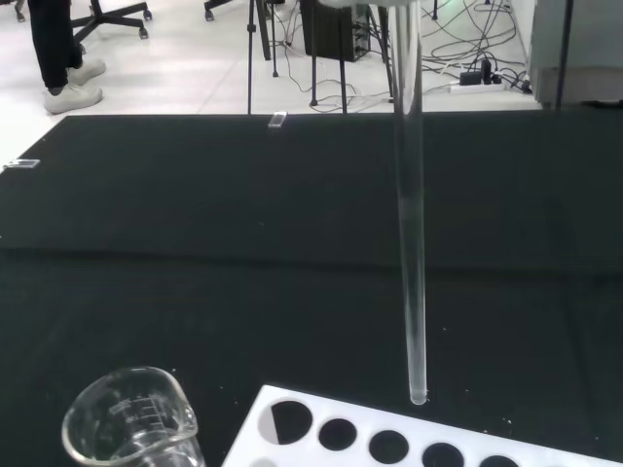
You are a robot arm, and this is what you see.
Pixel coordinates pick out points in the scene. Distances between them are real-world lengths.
How far is the spot at (269, 100) away from the spot at (312, 168)?
It comes to 1.971 m.
distance the spot at (432, 36) and the spot at (193, 379)
I get 2.952 m.
I wonder if the spot at (312, 168) is further away from the camera than the spot at (432, 36).
no
What's the camera depth reading for the spot at (601, 392)?
Looks like 0.441 m.
Which is nearest the camera out of the spot at (371, 264) and the spot at (109, 20)?
The spot at (371, 264) is nearer the lens.
Determine the distance from the spot at (601, 392) to the spot at (109, 20).
My estimate is 3.589 m.
Hey, which is nearer the camera, the spot at (269, 100) or the spot at (193, 379)?
That's the spot at (193, 379).
